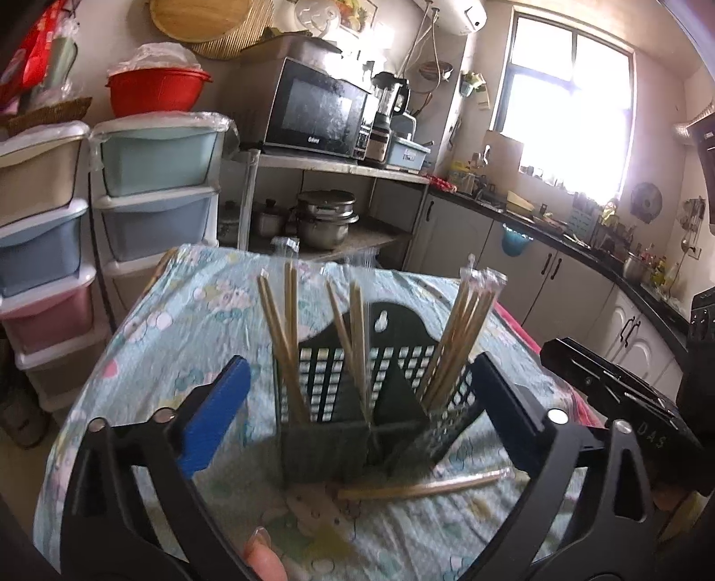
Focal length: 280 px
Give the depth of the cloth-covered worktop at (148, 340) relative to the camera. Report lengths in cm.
Somewhere near 29.1cm.
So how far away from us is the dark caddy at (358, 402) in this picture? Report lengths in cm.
About 19.5cm.
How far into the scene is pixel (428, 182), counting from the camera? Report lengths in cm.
Approximately 146.4cm.
